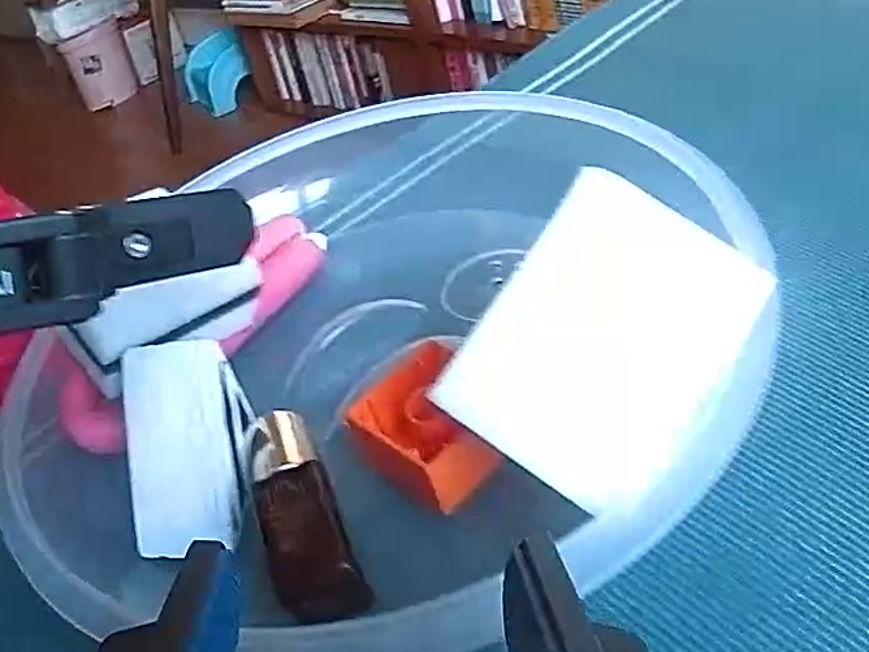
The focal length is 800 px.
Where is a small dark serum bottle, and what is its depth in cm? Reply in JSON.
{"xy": [315, 573], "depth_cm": 17.3}
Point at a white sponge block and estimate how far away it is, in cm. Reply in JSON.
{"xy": [626, 315], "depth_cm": 14.4}
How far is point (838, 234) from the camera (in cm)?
22.6
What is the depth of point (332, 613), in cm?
17.3
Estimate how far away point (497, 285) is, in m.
0.251
